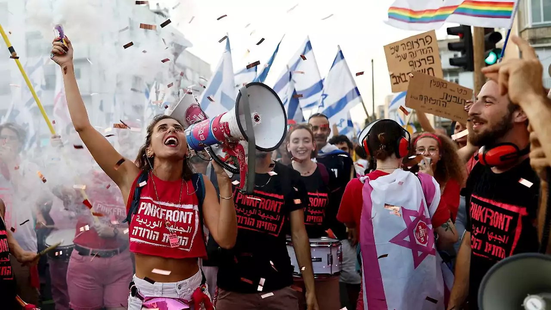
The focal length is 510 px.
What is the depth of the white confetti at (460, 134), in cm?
584.0
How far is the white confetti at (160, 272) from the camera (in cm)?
301.2
